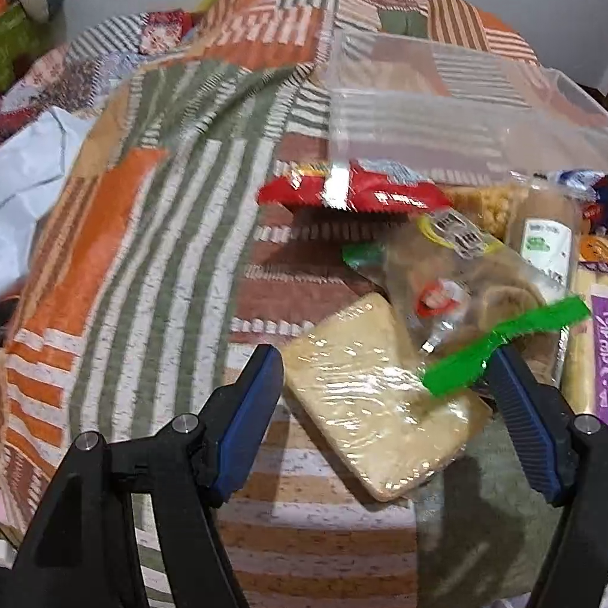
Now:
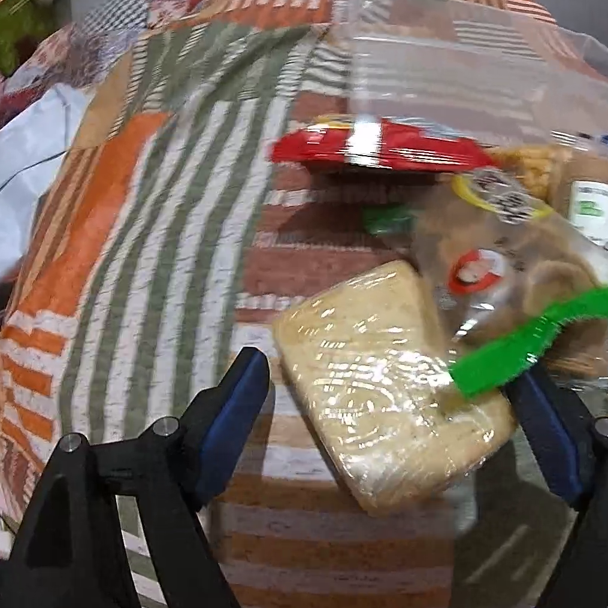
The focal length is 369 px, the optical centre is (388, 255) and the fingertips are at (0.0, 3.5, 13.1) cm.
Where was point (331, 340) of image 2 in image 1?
[328, 365]
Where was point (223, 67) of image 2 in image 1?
[215, 107]
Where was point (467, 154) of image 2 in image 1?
[429, 197]
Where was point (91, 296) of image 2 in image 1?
[97, 317]
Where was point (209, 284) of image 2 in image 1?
[206, 310]
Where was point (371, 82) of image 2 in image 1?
[350, 125]
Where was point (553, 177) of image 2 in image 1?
[510, 215]
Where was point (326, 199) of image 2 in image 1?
[307, 236]
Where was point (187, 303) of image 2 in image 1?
[186, 326]
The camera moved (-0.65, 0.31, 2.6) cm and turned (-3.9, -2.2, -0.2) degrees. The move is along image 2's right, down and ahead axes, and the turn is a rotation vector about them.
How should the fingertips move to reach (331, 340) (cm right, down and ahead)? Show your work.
Match in image 1: (328, 365)
Lens distortion: too large to triangulate
Depth ≈ 11.2 cm
Right of the camera = (x - centre x) · depth / focal length = (331 - 388) · 11.2 / 369 = -1.7 cm
Down from the camera = (y - centre y) · depth / focal length = (340 - 255) · 11.2 / 369 = 2.6 cm
Offset = (right, down, depth) - fingertips = (-1.7, 2.6, 11.2) - (0.0, 3.5, 13.1) = (-1.7, -0.9, -1.9) cm
Would closing now pinch that exact spot? maybe
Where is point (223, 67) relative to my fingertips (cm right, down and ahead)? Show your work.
Match in image 1: (215, 107)
Lens distortion: too large to triangulate
Depth ≈ 24.7 cm
Right of the camera ≈ -13.3 cm
Down from the camera ≈ -15.1 cm
Offset = (right, down, depth) - fingertips = (-13.3, -15.1, 24.7) - (0.0, 3.5, 13.1) = (-13.3, -18.6, 11.6) cm
Would closing now pinch that exact spot? no
